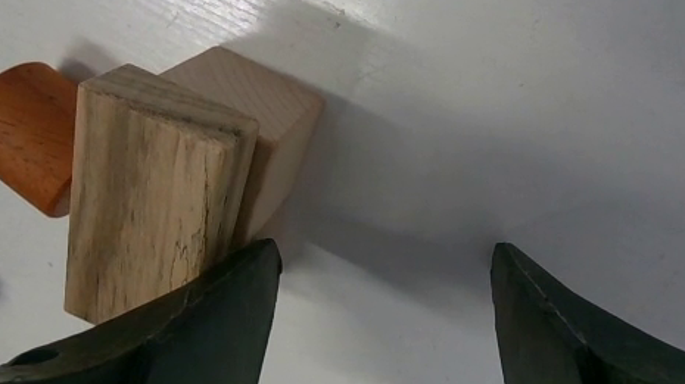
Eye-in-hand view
fingers to the cylinder how far
=> Roughly 9.3cm.
sideways offset the long tan block at pixel x=161, y=150 vs gripper
=> It comes to 3.8cm to the left.
